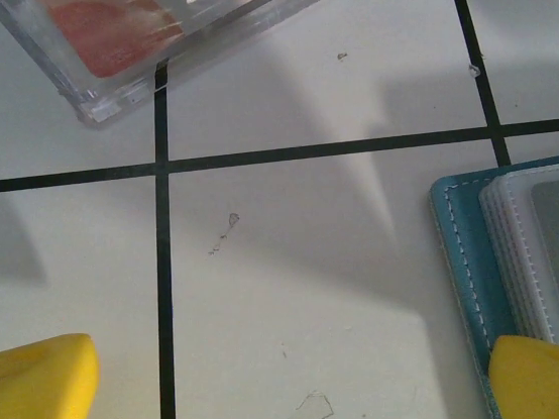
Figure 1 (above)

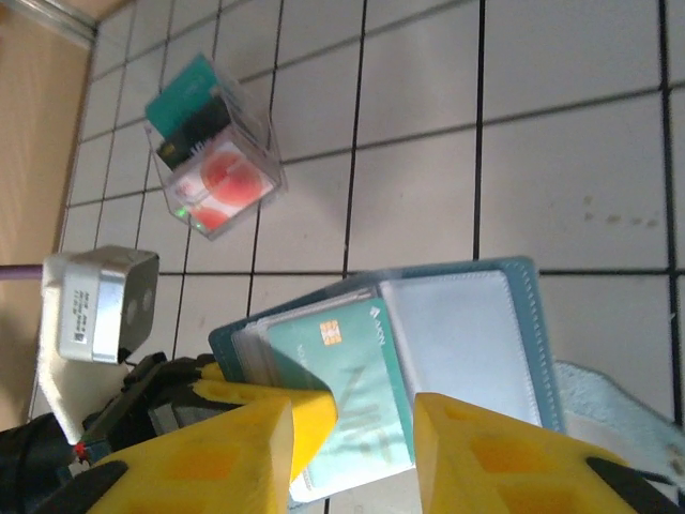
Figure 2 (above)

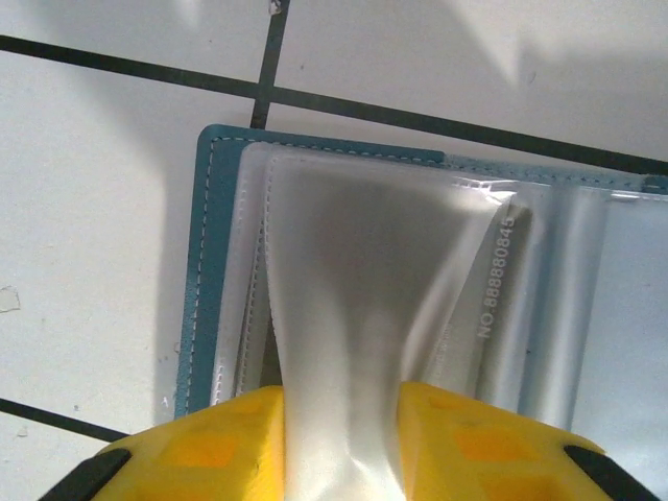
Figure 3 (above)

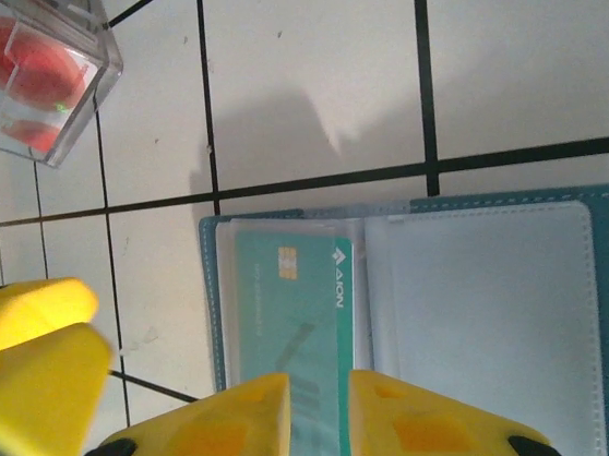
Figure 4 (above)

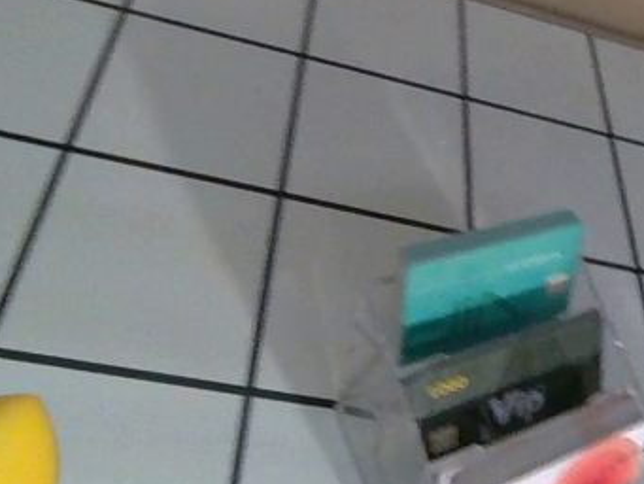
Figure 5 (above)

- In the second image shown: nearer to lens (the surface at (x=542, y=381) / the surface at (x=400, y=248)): the surface at (x=542, y=381)
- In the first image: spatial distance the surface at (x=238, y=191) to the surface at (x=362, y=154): 38 mm
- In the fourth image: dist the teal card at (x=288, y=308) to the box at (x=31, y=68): 193 mm
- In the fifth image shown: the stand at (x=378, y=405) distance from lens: 285 mm
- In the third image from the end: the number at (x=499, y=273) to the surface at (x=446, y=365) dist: 25 mm
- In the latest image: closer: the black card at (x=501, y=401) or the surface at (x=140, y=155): the black card at (x=501, y=401)
